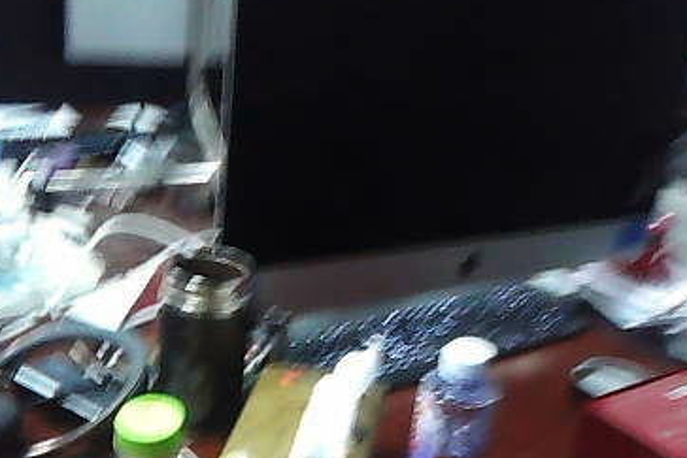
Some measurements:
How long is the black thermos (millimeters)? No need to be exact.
166

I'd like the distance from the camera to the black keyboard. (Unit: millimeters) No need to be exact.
1095

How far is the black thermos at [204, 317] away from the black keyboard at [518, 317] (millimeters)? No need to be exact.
502

